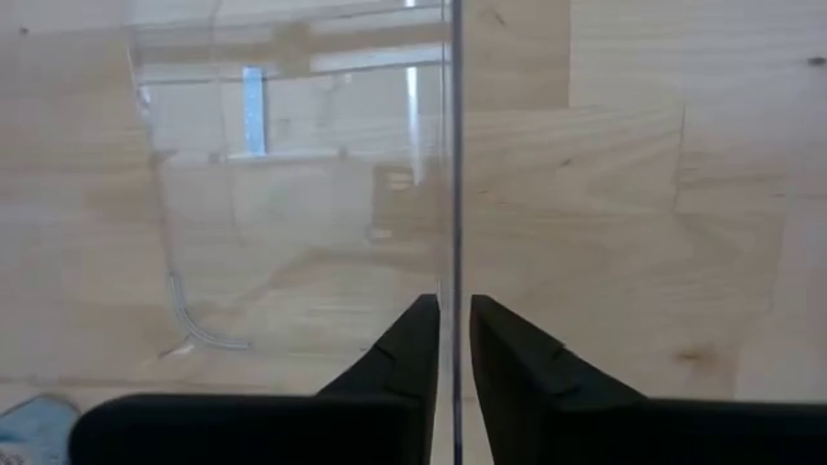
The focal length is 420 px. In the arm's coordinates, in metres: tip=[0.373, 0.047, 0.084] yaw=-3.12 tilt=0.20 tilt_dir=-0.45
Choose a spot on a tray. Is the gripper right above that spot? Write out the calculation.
Tray: at (455, 194)
Spot straight below the gripper: (471, 224)
Error right in the picture ≈ -0.009 m
Error up in the picture ≈ 0.013 m
Picture right, in the arm's axes = (cos(yaw), sin(yaw)) = (cos(-3.12), sin(-3.12)) = (-1.000, -0.022)
Picture up, in the arm's axes = (-sin(yaw), cos(yaw)) = (0.022, -1.000)
Move = error right · picture right + error up · picture up = -0.009 · (-1.000, -0.022) + 0.013 · (0.022, -1.000) = (0.009, -0.013) m
Target = tip + move = (0.373, 0.047) + (0.009, -0.013) = (0.382, 0.034) m
Length of the move = √(0.009² + (-0.013)²) = 0.016 m
Lined up (within 0.02 m)? 0.016 < 0.02, so yes
